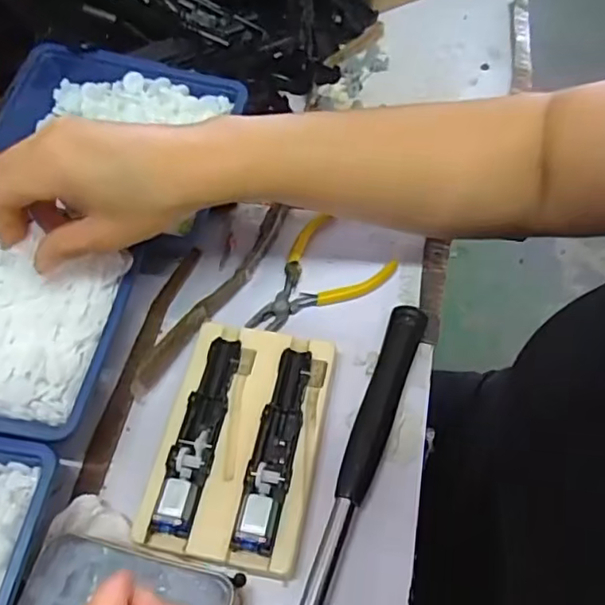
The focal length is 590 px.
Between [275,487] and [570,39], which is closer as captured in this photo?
[275,487]

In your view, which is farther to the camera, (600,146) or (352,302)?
(352,302)

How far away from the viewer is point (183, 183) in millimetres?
309

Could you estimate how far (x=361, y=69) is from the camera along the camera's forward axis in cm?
53.3

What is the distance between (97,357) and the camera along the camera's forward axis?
0.345 m

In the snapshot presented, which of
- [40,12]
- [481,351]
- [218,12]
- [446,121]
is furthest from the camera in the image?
[481,351]

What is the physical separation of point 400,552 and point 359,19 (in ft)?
1.547

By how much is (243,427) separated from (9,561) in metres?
0.134

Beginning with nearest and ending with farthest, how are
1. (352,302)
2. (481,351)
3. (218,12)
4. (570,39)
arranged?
(352,302)
(218,12)
(481,351)
(570,39)

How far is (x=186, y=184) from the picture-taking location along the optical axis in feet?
1.016

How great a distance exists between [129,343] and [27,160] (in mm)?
149

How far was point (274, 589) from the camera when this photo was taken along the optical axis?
0.317 m

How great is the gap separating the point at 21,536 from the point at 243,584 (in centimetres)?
11.6

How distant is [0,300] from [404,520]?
0.268 m

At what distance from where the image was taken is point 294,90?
0.532 meters

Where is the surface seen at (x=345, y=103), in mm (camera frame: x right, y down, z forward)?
(38, -175, 522)

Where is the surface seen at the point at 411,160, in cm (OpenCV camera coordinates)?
(6.4, -8.3, 34.8)

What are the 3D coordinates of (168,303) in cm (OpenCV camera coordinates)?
(-9.6, 0.1, 42.1)

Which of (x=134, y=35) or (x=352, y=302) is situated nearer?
(x=352, y=302)

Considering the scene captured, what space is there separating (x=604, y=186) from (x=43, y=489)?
13.63 inches

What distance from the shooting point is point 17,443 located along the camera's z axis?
1.025 ft

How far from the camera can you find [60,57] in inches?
17.50

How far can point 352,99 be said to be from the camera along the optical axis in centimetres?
52.0
